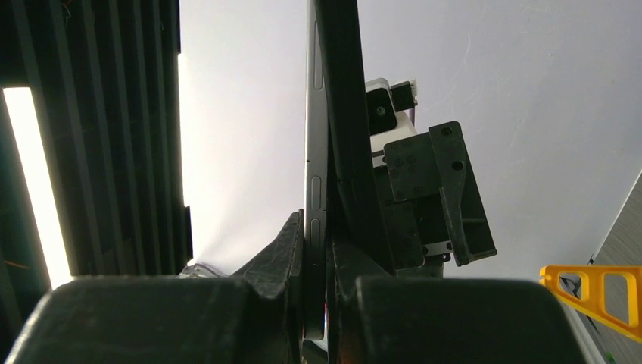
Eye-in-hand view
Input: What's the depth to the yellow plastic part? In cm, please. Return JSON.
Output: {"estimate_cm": 41.8}
